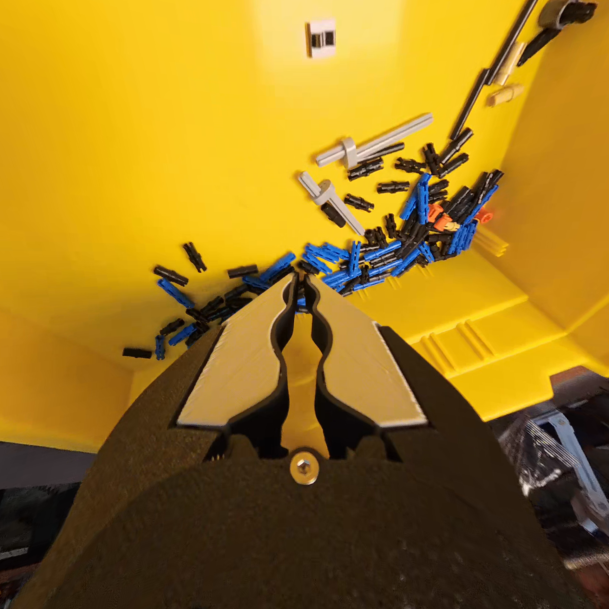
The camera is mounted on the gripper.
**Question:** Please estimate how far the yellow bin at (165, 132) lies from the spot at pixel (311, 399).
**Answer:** Straight line: 6 in.

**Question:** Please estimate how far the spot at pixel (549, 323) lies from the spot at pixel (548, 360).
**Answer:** Straight line: 1 in.

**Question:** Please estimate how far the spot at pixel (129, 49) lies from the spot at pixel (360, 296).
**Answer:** Straight line: 6 in.

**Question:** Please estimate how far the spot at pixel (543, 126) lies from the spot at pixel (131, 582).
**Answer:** Straight line: 8 in.

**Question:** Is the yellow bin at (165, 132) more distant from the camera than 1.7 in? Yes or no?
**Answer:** Yes.

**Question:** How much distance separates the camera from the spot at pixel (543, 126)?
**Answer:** Approximately 4 in.

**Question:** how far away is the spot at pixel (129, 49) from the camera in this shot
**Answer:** Approximately 3 in.

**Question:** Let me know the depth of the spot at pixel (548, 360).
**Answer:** The camera is 5 in from the spot at pixel (548, 360).

